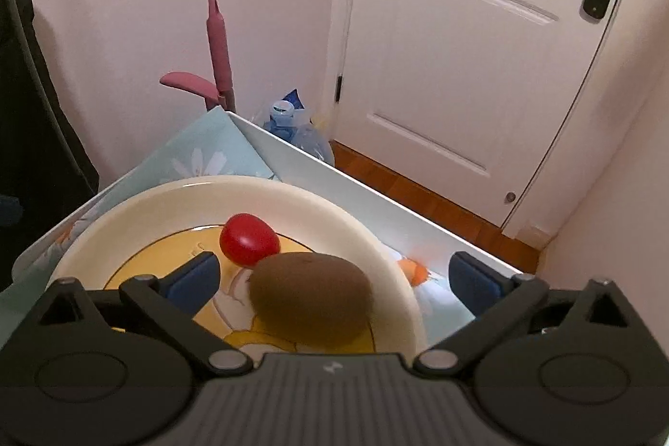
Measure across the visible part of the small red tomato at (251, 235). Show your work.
Real size ≈ 3.2 cm
Edges: (222, 251), (270, 226)
Size in the image = √((270 - 222)² + (251 - 226)²) = 54 px
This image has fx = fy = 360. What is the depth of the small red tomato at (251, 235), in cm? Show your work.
Depth = focal length × real size / size in the image = 360 × 3.2 / 54 = 21.3 cm
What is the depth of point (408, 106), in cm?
120.6
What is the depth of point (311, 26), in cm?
110.1
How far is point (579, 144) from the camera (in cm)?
89.2
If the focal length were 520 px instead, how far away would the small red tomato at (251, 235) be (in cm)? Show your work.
Depth = focal length × real size / size in the image = 520 × 3.2 / 54 = 30.8 cm
